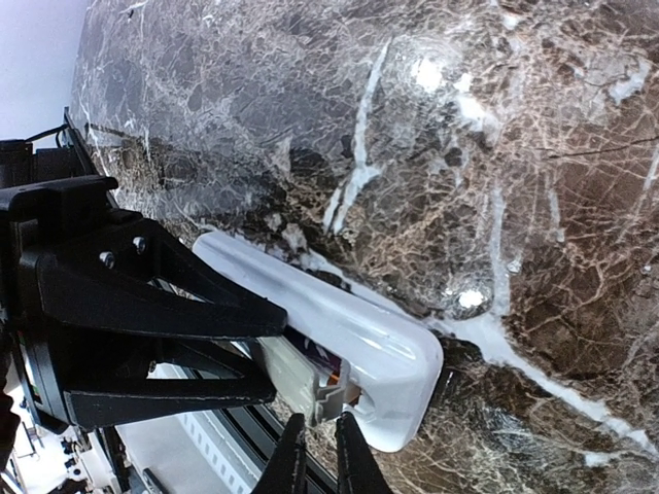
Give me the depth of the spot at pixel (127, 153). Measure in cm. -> 27.0
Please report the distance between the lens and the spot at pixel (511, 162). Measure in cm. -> 8.6
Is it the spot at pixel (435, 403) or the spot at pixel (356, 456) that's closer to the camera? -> spot at pixel (356, 456)
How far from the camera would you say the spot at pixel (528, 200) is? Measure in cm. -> 8.4
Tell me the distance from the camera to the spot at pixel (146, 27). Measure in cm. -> 23.0
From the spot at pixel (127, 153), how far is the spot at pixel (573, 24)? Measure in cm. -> 31.4
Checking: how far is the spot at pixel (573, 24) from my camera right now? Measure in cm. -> 6.5
